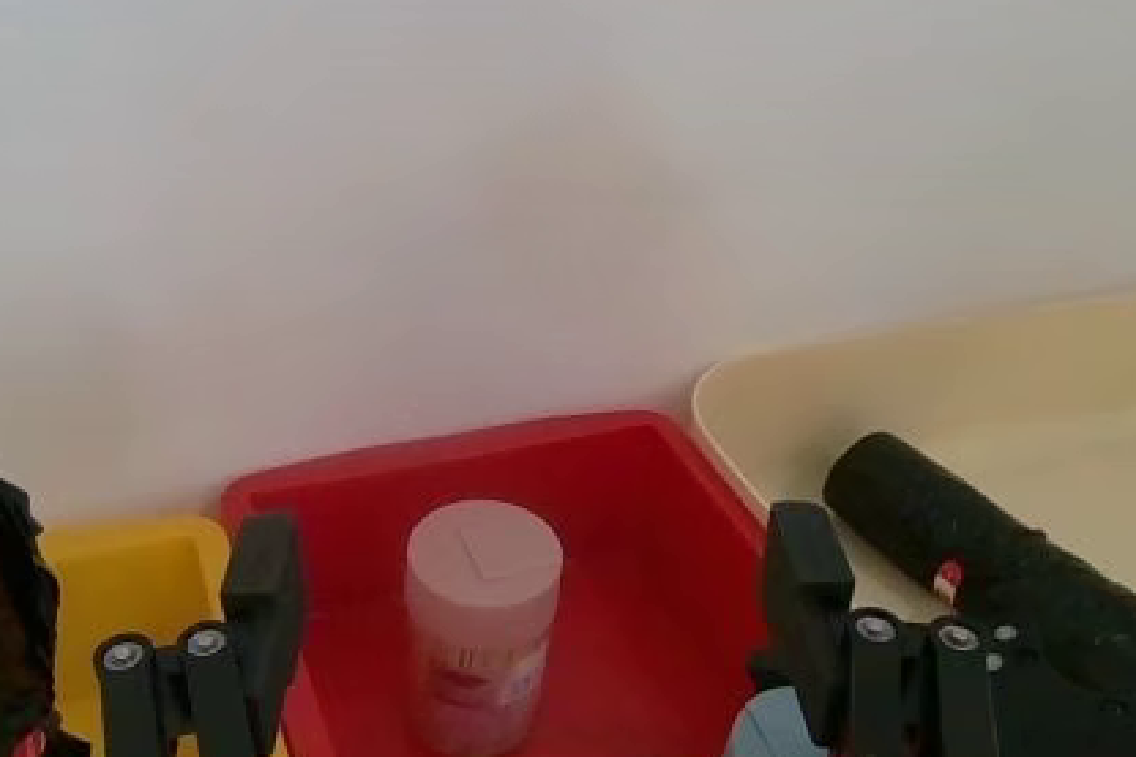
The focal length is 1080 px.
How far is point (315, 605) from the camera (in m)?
0.433
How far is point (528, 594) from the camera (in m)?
0.345
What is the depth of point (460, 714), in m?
0.373
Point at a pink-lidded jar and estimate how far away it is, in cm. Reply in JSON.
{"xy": [484, 558], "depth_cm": 35.5}
